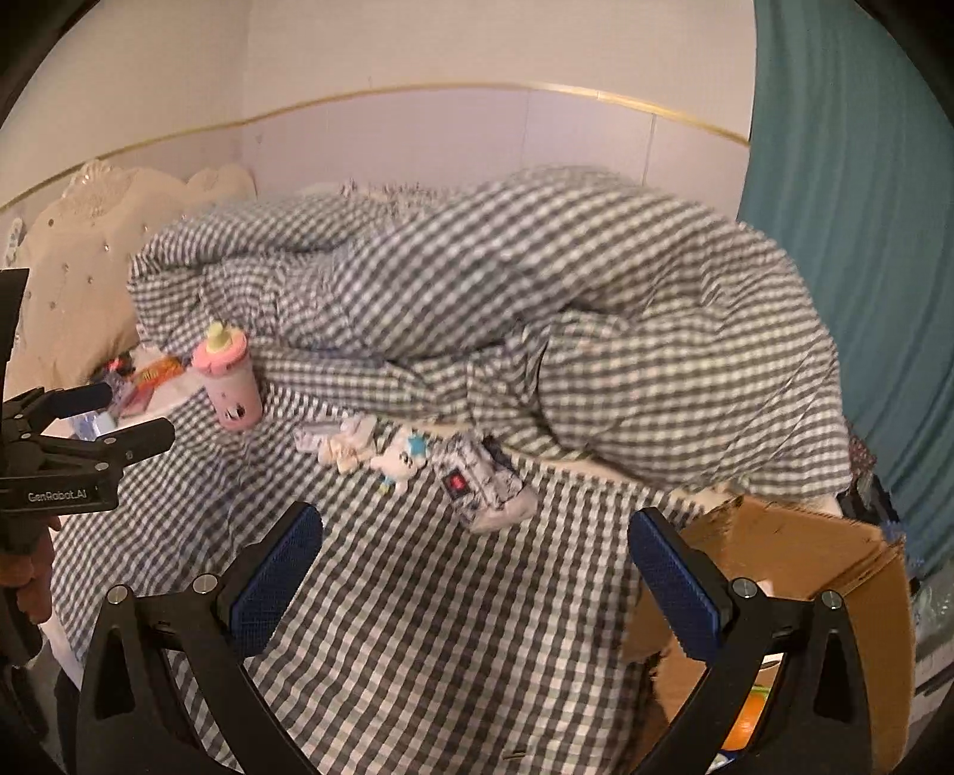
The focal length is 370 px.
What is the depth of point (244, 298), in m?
0.496
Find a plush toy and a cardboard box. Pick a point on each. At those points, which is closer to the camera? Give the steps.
Plush toy: at (405, 456), depth: about 41.3 cm
Cardboard box: at (770, 536), depth: about 23.2 cm
Depths: 23.2 < 41.3
Closer to the camera: cardboard box
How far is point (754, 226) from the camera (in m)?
0.895
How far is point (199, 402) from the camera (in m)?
0.485
